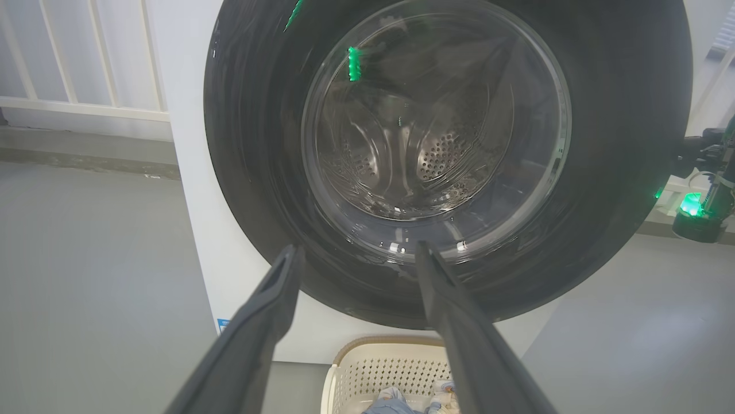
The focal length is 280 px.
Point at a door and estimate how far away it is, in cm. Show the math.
Location: (258, 144)
Edges: (212, 165), (668, 165)
Apparent size = 668 - 212 = 456 px
True size ≈ 48.6 cm
Depth = focal length * true size / apparent size = 280 * 48.6 / 456 = 29.8 cm
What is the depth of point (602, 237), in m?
0.330
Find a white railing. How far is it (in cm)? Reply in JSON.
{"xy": [84, 108], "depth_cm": 105.5}
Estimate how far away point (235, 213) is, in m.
0.335
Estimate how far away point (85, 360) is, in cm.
49.7
